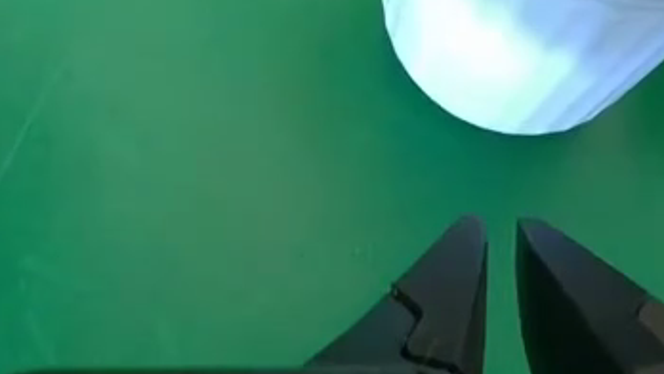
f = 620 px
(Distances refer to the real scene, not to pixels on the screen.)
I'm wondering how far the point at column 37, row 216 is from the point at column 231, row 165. 1.9 inches
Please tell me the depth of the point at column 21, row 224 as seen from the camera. 6.8 inches
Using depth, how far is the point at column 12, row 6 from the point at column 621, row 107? 7.5 inches
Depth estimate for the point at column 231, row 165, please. 7.2 inches
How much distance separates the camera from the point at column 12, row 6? 7.5 inches
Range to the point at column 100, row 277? 6.7 inches
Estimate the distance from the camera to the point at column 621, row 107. 7.8 inches
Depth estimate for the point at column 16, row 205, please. 6.9 inches
